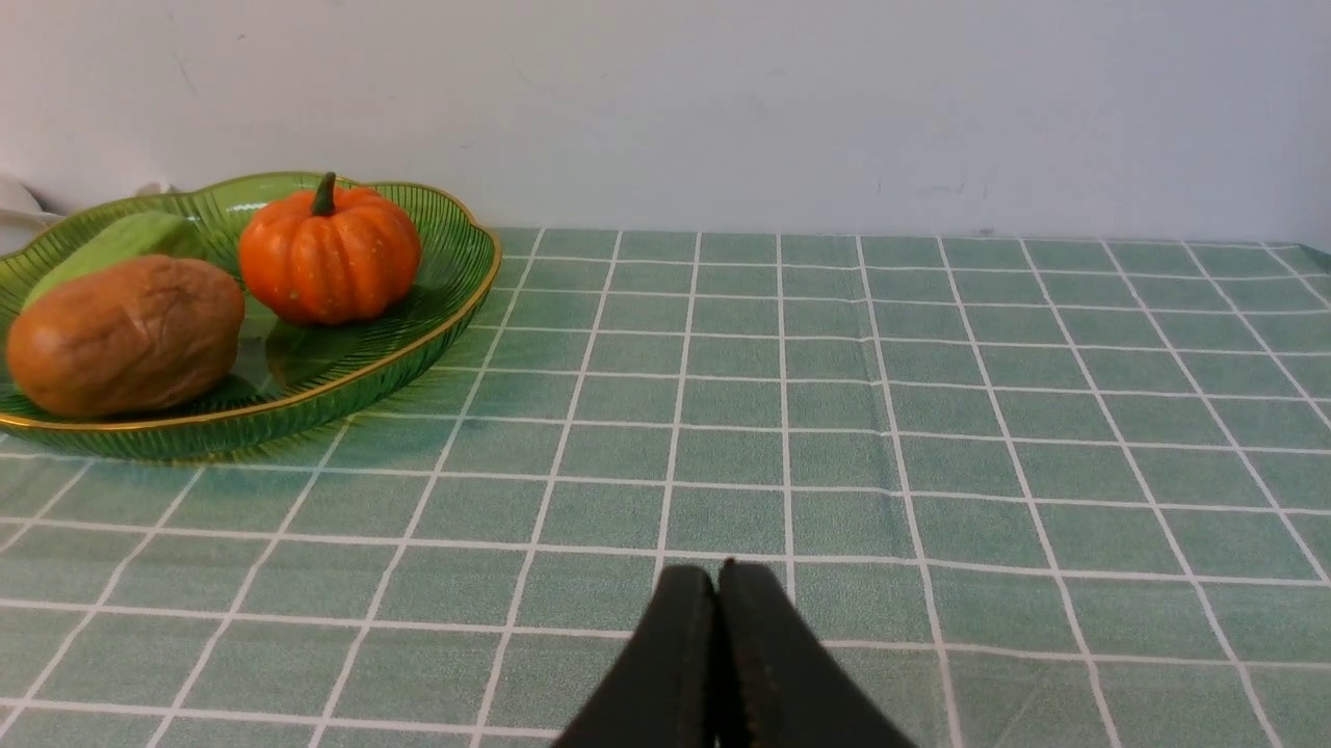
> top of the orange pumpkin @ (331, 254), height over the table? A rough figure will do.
Its top is 2 inches up.
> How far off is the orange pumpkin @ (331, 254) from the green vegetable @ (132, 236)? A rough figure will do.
Roughly 4 inches in a straight line.
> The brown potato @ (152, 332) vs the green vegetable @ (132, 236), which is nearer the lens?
The brown potato sits closer.
